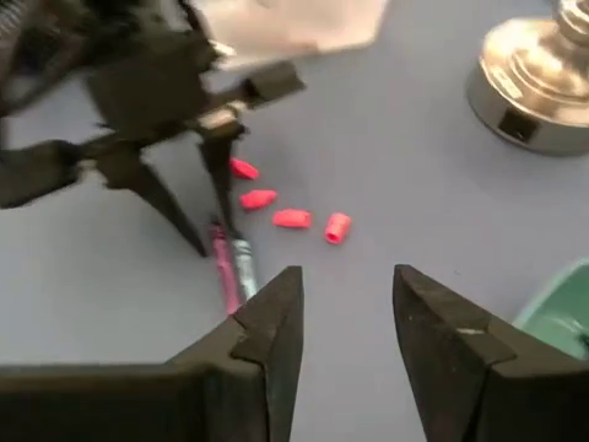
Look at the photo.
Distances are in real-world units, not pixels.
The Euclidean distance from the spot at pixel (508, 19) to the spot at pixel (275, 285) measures 17.6in.
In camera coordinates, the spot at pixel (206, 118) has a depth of 9.6in.
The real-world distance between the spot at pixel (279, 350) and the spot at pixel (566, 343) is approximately 9.5in.
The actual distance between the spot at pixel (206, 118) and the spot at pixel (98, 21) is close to 2.9in.
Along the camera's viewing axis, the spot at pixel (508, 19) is 15.9in out.
